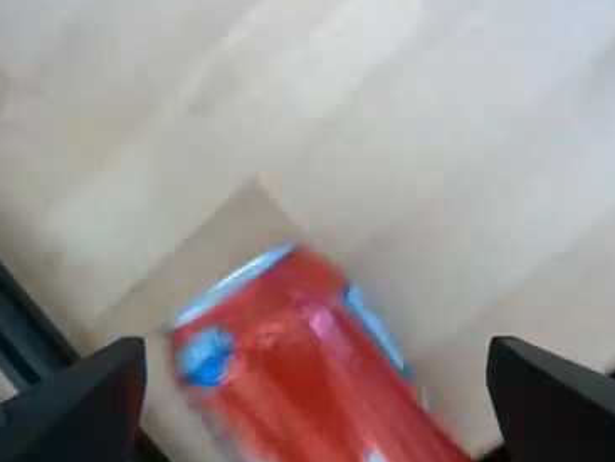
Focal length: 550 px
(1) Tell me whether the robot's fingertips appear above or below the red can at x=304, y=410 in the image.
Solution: above
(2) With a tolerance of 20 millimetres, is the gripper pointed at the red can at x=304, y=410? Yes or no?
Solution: no
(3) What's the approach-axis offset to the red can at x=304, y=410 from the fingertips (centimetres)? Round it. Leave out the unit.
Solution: 4
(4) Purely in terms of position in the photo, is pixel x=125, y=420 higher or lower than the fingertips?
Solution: lower
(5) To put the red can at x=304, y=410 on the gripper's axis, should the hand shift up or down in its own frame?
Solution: down
